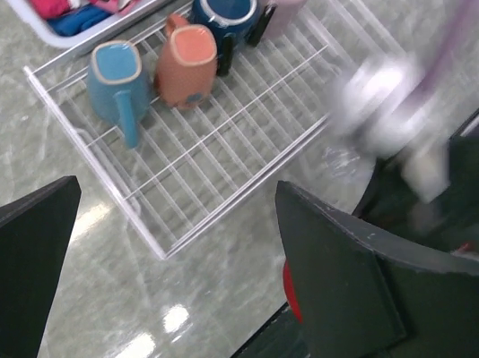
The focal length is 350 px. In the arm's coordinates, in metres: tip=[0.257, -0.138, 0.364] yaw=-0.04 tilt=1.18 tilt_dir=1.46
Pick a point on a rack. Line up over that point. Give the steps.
Rack: at (201, 158)
Spot straight below the gripper: (148, 231)
Offset right in the image ≈ 0.073 m
Offset up in the image ≈ 0.106 m
Image right, in the arm's axes = (cos(yaw), sin(yaw)) = (cos(-0.04), sin(-0.04)) = (0.999, -0.040)
Image up, in the arm's axes = (-sin(yaw), cos(yaw)) = (0.040, 0.999)
Move = offset right × image right + offset up × image up = 0.073 × (0.999, -0.040) + 0.106 × (0.040, 0.999) = (0.077, 0.103) m
Target = tip + move = (0.257, -0.138) + (0.077, 0.103) = (0.334, -0.035) m
Distance to move = √(0.077² + 0.103²) = 0.129 m
Lined up before the move (within 0.02 m)? 0.129 ≥ 0.02, so no
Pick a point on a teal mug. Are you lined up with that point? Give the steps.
Teal mug: at (118, 85)
Spot straight below the gripper: (148, 231)
Offset right in the image ≈ -0.043 m
Offset up in the image ≈ 0.142 m
Image right, in the arm's axes = (cos(yaw), sin(yaw)) = (cos(-0.04), sin(-0.04)) = (0.999, -0.040)
Image up, in the arm's axes = (-sin(yaw), cos(yaw)) = (0.040, 0.999)
Move = offset right × image right + offset up × image up = -0.043 × (0.999, -0.040) + 0.142 × (0.040, 0.999) = (-0.037, 0.144) m
Target = tip + move = (0.257, -0.138) + (-0.037, 0.144) = (0.220, 0.006) m
Distance to move = √((-0.037)² + 0.144²) = 0.149 m
Lined up (within 0.02 m)? 0.149 ≥ 0.02, so no
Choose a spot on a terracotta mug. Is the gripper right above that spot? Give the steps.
Terracotta mug: at (187, 64)
Spot straight below the gripper: (148, 231)
Offset right in the image ≈ 0.030 m
Offset up in the image ≈ 0.172 m
Image right, in the arm's axes = (cos(yaw), sin(yaw)) = (cos(-0.04), sin(-0.04)) = (0.999, -0.040)
Image up, in the arm's axes = (-sin(yaw), cos(yaw)) = (0.040, 0.999)
Move = offset right × image right + offset up × image up = 0.030 × (0.999, -0.040) + 0.172 × (0.040, 0.999) = (0.037, 0.171) m
Target = tip + move = (0.257, -0.138) + (0.037, 0.171) = (0.294, 0.033) m
Distance to move = √(0.037² + 0.171²) = 0.175 m
Lined up (within 0.02 m)? 0.175 ≥ 0.02, so no
